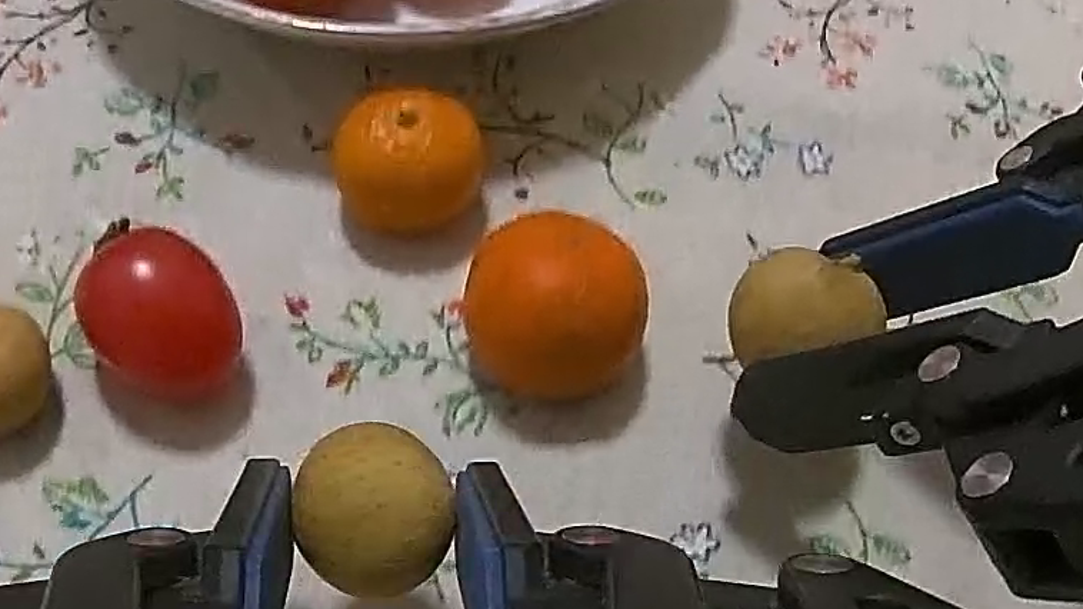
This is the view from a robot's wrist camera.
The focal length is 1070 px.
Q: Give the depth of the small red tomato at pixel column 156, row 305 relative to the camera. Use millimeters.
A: 196 millimeters
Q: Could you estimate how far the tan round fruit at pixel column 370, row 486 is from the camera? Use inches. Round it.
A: 6 inches
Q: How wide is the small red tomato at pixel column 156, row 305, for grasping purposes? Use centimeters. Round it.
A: 3 centimeters
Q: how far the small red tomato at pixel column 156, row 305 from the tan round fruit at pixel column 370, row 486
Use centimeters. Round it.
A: 7 centimeters
